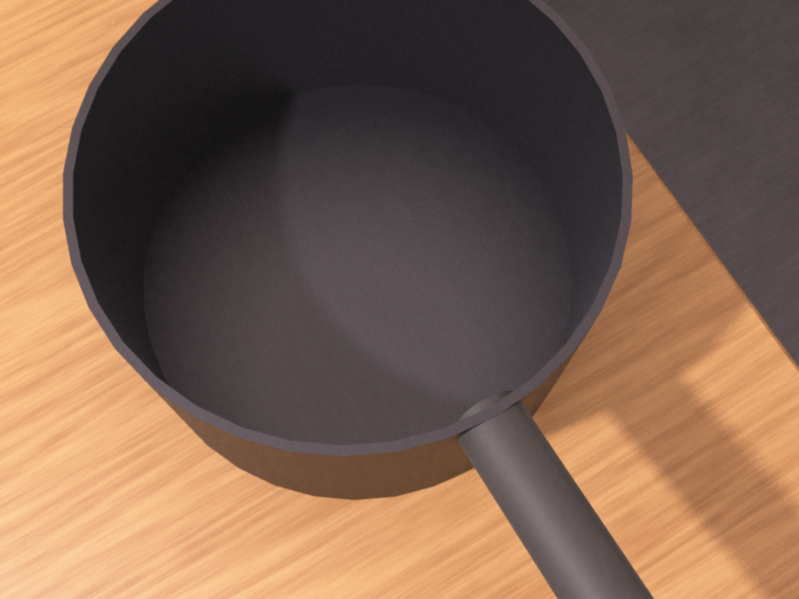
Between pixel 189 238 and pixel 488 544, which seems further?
pixel 189 238

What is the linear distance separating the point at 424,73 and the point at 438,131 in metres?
0.02

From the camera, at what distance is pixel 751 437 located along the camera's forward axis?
427 millimetres

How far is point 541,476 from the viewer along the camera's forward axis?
32.3 centimetres

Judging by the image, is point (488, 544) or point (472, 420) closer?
point (472, 420)

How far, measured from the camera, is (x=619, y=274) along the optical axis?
44.6cm

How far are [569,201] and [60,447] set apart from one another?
0.665ft

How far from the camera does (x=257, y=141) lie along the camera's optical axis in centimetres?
45.9

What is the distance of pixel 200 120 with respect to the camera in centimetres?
44.2

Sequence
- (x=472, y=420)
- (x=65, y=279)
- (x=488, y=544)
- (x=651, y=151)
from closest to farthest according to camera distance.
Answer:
(x=472, y=420), (x=488, y=544), (x=65, y=279), (x=651, y=151)

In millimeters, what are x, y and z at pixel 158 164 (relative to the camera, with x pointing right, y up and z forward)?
(-87, 49, 432)

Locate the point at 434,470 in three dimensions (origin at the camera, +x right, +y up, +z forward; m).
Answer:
(0.011, -0.055, 0.384)

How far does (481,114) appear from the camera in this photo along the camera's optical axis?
457 mm

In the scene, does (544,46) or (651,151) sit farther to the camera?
(651,151)

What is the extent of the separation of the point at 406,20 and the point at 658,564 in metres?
0.21

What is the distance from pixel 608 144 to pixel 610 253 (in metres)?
0.04

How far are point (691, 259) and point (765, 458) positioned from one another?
0.08m

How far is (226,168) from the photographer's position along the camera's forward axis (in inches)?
17.93

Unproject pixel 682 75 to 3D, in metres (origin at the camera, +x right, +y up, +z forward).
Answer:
(0.293, 0.232, 1.233)

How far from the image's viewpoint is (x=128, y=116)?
0.39 m

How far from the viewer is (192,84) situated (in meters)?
0.42

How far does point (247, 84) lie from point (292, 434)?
131 millimetres

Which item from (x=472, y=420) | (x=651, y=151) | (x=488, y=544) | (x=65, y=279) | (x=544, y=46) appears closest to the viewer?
(x=472, y=420)
